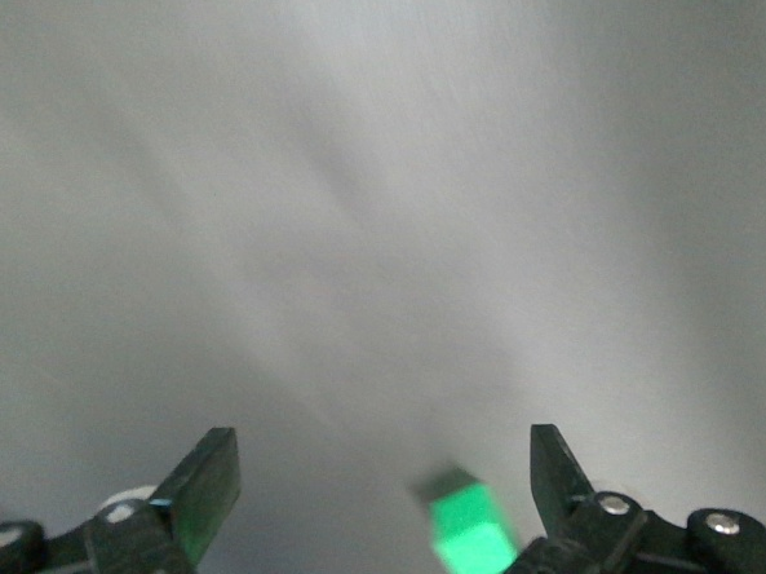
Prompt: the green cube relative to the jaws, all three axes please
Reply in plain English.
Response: 4.2 centimetres right, 9.9 centimetres down and 11.4 centimetres forward from the fingertips.

